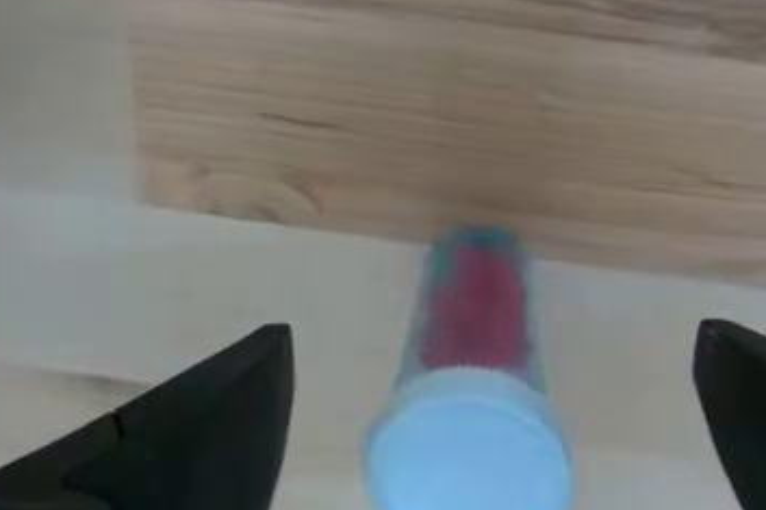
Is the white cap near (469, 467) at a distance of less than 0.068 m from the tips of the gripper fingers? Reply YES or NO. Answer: YES.
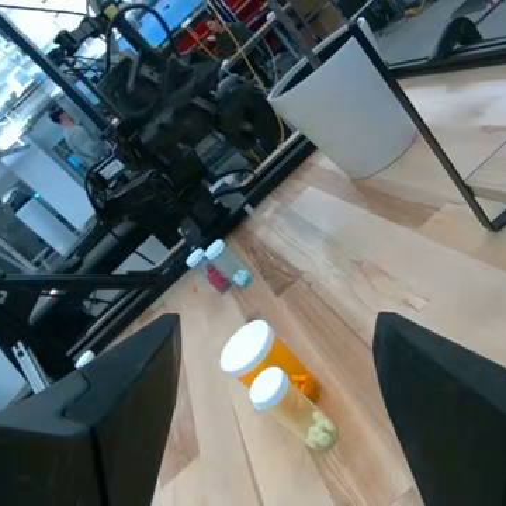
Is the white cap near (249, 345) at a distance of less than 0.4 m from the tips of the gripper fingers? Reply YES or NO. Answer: YES.
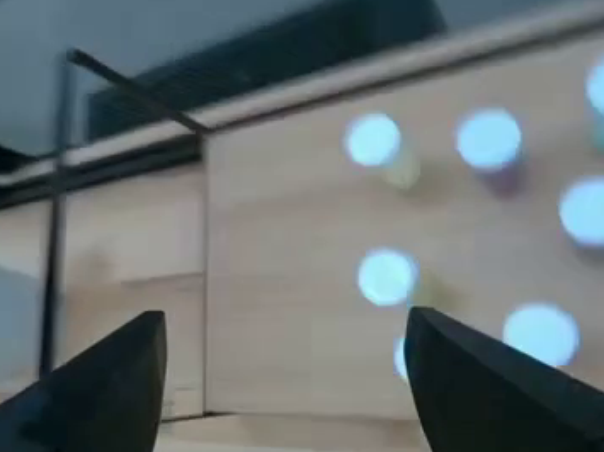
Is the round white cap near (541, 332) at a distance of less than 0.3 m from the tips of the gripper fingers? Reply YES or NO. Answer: YES.
